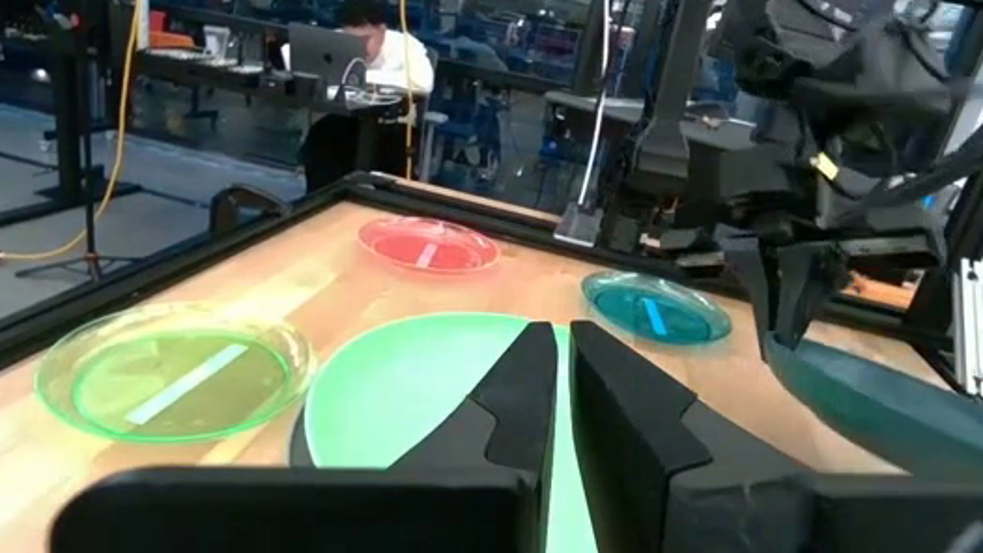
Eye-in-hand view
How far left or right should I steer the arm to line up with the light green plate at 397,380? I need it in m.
left by 0.075 meters

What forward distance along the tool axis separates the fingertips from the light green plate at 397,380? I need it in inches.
~8.9 inches

